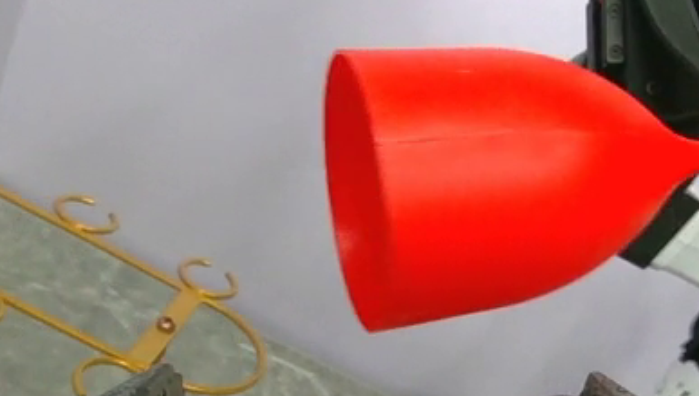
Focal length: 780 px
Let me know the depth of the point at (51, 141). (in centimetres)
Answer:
98.8 cm
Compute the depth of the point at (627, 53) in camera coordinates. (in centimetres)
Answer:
35.2 cm
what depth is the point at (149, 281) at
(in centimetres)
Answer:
97.3 cm
